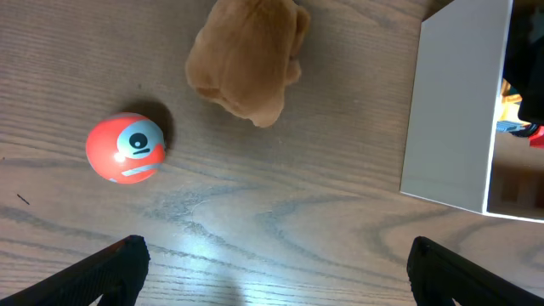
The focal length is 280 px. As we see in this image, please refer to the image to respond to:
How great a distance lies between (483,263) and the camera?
0.32 meters

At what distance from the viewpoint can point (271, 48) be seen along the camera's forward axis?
0.20 meters

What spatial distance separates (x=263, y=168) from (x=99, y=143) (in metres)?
0.14

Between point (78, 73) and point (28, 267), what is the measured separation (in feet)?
0.60

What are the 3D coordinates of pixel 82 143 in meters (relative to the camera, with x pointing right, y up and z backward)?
(-0.180, 0.009, -0.254)

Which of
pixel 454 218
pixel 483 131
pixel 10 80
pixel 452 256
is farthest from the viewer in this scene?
pixel 454 218

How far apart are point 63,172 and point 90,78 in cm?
9.0

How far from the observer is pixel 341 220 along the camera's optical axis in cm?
29.1

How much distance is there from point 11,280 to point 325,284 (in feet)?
0.97

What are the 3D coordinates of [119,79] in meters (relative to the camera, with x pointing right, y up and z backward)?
(-0.147, 0.069, -0.257)

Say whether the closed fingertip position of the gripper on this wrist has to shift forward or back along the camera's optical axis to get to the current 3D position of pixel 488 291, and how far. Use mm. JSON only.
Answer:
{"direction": "back", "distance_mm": 37}

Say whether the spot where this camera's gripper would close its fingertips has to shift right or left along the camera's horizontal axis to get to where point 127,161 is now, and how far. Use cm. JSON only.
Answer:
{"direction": "left", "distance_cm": 11.3}

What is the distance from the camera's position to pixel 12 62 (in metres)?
0.24

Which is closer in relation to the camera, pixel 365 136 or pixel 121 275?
pixel 121 275

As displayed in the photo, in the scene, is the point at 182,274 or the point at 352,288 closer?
the point at 182,274

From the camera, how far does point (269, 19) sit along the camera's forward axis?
201 millimetres

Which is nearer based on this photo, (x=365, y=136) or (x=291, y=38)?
(x=291, y=38)

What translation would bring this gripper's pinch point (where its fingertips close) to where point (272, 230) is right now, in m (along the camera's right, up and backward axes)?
(-0.002, -0.045, -0.185)

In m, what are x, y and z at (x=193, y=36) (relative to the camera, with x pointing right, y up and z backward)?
(-0.079, 0.113, -0.266)

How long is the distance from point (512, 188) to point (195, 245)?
35.9cm

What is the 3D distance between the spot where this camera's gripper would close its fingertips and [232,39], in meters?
0.16

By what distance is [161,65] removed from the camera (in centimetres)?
26.2

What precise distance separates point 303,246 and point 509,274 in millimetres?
252

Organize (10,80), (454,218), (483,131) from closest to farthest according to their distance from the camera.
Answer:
(483,131) < (10,80) < (454,218)

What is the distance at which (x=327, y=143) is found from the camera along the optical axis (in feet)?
0.94

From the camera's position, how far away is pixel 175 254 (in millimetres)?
268

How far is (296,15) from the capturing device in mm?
224
